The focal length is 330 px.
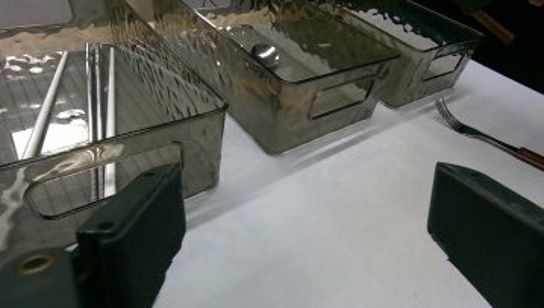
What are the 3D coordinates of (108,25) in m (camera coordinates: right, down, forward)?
(-0.186, -0.146, 0.379)

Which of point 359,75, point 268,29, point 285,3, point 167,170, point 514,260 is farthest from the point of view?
point 268,29

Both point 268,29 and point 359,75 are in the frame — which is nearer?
point 359,75

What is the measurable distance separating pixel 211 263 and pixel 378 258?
0.389 ft

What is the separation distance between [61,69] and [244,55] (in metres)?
0.202

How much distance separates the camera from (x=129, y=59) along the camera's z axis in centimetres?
36.0

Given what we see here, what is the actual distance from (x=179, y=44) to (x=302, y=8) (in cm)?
15.9

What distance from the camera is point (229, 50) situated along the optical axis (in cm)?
29.5

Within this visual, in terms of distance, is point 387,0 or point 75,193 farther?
point 387,0

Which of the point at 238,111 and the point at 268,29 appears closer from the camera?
the point at 238,111

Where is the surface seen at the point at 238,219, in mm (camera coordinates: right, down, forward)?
(-24, 48, 244)

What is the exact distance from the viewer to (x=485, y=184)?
80 mm

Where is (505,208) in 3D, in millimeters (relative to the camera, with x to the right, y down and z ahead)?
(51, 12, 70)

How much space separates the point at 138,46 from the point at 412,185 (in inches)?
11.45

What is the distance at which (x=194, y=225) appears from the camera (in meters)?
0.234

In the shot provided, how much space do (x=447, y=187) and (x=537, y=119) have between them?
0.474 m

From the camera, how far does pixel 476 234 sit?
78 mm

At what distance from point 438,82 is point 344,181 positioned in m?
0.233

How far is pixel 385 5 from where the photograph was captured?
519mm

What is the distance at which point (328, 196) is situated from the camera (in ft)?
0.897

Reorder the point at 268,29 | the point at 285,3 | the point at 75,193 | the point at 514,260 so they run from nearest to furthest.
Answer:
the point at 514,260
the point at 75,193
the point at 285,3
the point at 268,29

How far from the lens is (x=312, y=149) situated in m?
0.316

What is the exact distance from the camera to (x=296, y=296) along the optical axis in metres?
0.206
